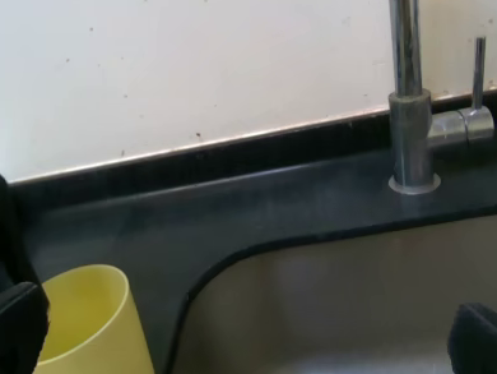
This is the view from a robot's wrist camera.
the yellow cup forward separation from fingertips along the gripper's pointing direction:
7 centimeters
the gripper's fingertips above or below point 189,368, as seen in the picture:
Above
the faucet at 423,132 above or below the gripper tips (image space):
Above
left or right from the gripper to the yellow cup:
Left
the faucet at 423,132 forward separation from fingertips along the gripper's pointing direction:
28 centimeters
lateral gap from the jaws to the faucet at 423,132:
Right by 15 centimeters
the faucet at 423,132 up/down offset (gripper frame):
Down by 7 centimeters
